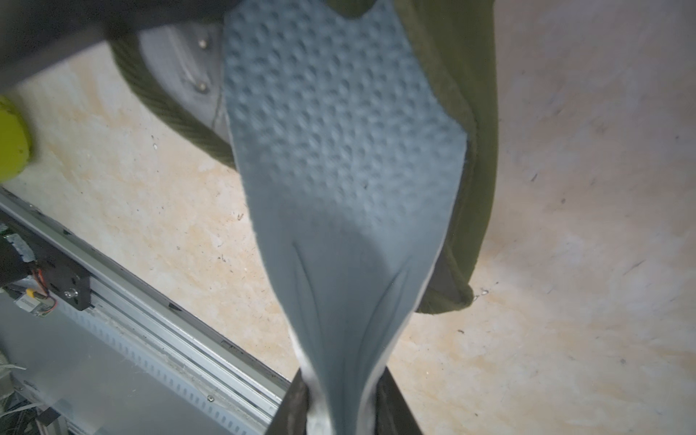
the spot at pixel (404, 369) z-depth: 22 centimetres.
camera-nearest of the spot at pixel (224, 406) and the spot at pixel (436, 384): The spot at pixel (436, 384).
the spot at pixel (56, 198)–the spot at pixel (146, 201) distance: 14 centimetres.
sensor-to-spot at pixel (146, 201) distance: 24 centimetres.
closer to viewer the spot at pixel (115, 338) vs the spot at pixel (378, 361): The spot at pixel (378, 361).
